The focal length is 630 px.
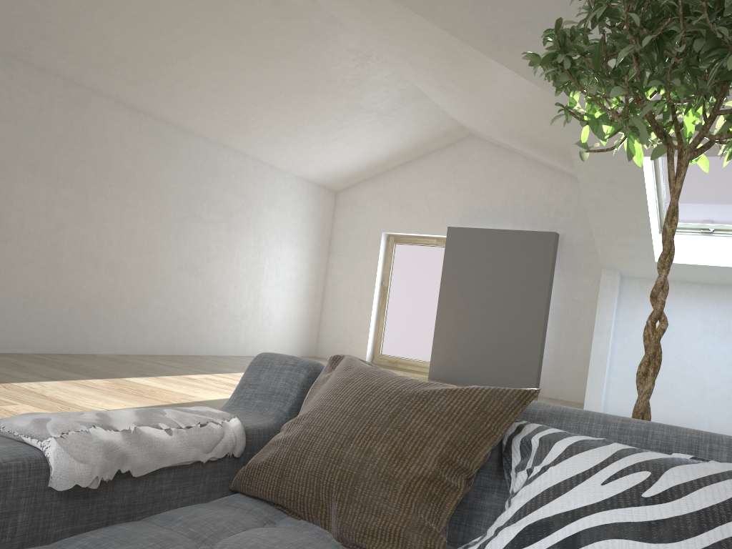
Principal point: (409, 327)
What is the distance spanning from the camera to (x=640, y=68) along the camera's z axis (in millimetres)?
1573

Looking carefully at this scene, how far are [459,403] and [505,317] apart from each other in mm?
7677

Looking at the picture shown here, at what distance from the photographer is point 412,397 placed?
125cm

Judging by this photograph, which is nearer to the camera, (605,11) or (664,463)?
(664,463)

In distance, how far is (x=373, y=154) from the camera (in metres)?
9.44

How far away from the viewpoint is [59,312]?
658cm

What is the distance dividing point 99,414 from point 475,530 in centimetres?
74

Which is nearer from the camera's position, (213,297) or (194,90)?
(194,90)

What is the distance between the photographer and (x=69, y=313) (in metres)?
6.68

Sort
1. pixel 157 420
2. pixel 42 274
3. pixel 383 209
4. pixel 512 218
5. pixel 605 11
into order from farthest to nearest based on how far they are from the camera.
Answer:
1. pixel 383 209
2. pixel 512 218
3. pixel 42 274
4. pixel 605 11
5. pixel 157 420

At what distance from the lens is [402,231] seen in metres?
9.97

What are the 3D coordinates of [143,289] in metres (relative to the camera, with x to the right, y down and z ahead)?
(-3.13, -0.45, 7.45)

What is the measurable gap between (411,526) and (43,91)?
674 cm

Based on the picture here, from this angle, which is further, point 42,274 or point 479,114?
point 479,114

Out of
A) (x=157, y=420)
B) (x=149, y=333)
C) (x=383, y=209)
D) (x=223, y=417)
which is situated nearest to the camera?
(x=157, y=420)

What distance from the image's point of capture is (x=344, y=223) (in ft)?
34.4

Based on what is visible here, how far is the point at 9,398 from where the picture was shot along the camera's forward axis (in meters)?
4.04

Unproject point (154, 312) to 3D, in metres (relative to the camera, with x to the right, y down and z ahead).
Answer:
(-3.07, -0.17, 7.64)

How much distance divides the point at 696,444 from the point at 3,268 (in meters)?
6.60

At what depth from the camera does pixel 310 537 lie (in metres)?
1.16

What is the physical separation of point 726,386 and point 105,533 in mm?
7200

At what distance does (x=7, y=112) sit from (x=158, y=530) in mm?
6288

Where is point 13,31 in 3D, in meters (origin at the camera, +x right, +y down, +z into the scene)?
(-3.48, -2.60, 5.58)
